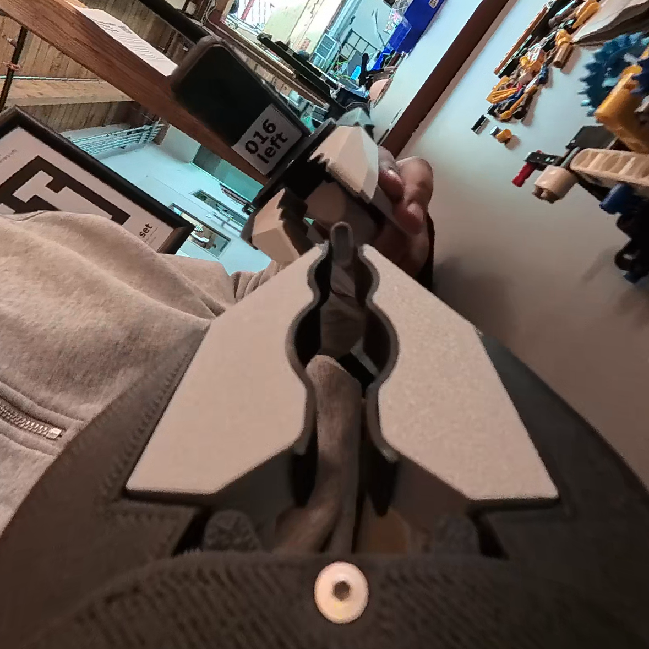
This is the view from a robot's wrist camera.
Q: how far away is the spot at column 335, row 258 from the camera in this shot
In m, please. Number only.
A: 0.142
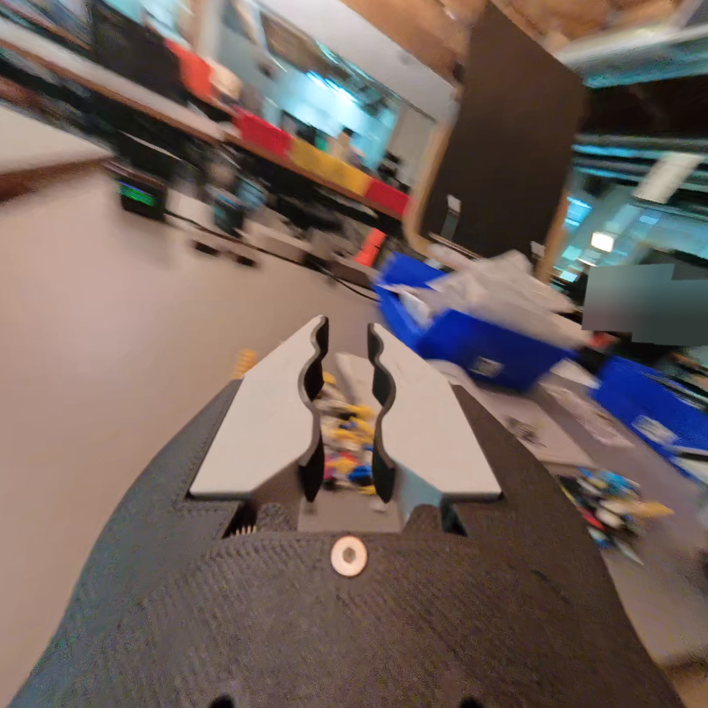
Q: how far away is the spot at column 61, row 98 from the camera in this shot
In m, please. Number only.
A: 1.345
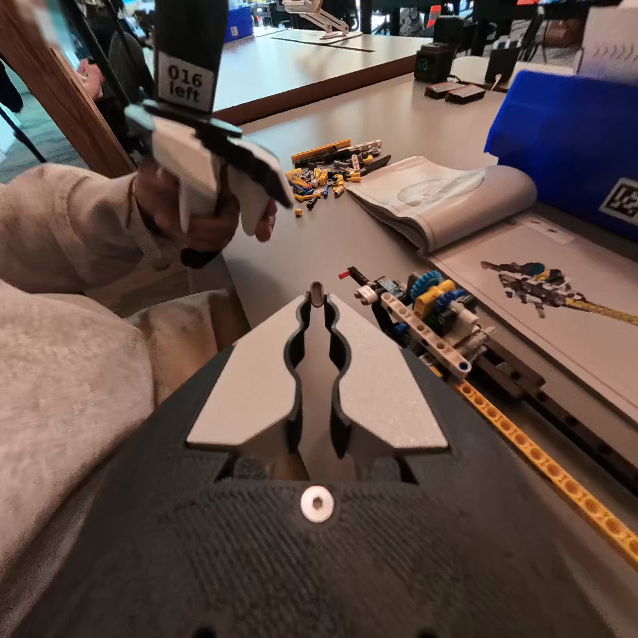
Q: how far away is the spot at column 533, row 30 from the camera in this shot
In m, please. Number only.
A: 0.474
